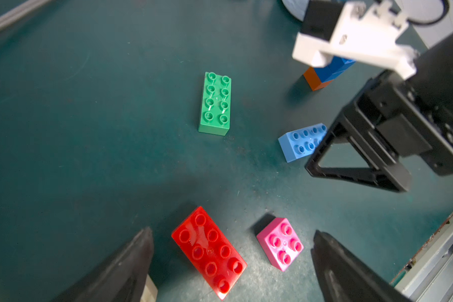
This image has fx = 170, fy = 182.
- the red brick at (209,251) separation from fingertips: 55 millimetres
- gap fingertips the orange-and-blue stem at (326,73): 245 millimetres
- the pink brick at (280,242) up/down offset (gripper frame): 55 millimetres down
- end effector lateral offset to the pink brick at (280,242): 43 millimetres to the right
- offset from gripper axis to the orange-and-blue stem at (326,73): 132 millimetres to the right, 67 millimetres up
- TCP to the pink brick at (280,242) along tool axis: 38 millimetres
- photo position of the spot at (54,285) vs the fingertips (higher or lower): lower
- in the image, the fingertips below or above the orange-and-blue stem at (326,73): below
